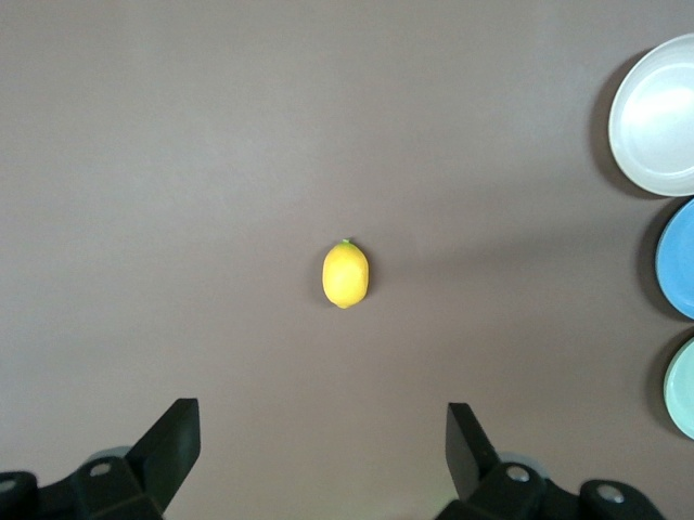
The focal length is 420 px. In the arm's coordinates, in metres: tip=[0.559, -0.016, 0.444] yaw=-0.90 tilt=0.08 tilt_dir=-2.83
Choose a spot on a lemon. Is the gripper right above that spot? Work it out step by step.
Lemon: at (345, 265)
Spot straight below the gripper: (350, 264)
Offset right in the picture ≈ -0.006 m
Offset up in the picture ≈ -0.001 m
Picture right, in the arm's axes = (cos(yaw), sin(yaw)) = (cos(-0.90), sin(-0.90)) = (0.622, -0.783)
Picture up, in the arm's axes = (-sin(yaw), cos(yaw)) = (0.783, 0.622)
Move = offset right × picture right + offset up × picture up = -0.006 × (0.622, -0.783) + (-0.001) × (0.783, 0.622) = (-0.005, 0.004) m
New position = tip + move = (0.559, -0.016) + (-0.005, 0.004) = (0.554, -0.012) m
Distance to move = √((-0.005)² + 0.004²) = 0.006 m
Lined up (within 0.02 m)? 0.006 < 0.02, so yes
